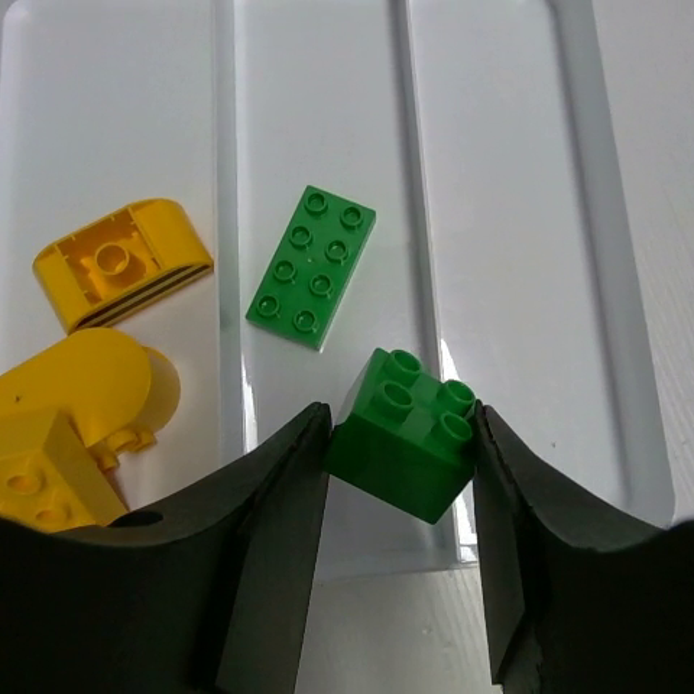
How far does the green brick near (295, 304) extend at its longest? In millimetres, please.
approximately 63 millimetres

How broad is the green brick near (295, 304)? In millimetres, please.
approximately 32 millimetres

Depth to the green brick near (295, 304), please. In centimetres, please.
approximately 23.0 centimetres

